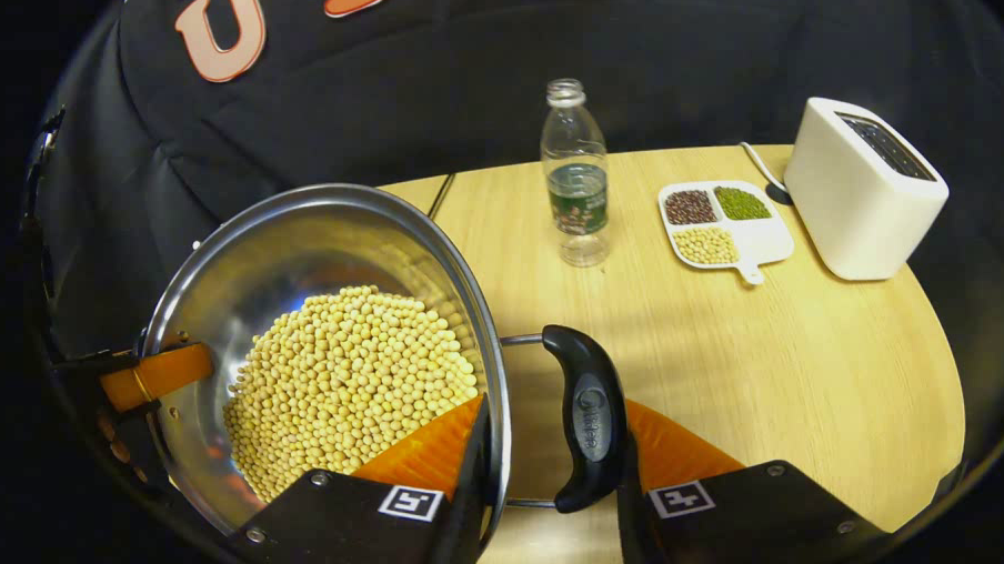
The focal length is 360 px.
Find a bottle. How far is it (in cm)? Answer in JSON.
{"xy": [570, 145], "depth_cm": 32.4}
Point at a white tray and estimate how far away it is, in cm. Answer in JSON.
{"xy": [763, 240], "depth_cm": 38.9}
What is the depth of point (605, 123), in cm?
64.4
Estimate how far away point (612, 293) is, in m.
0.409
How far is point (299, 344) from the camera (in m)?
0.201
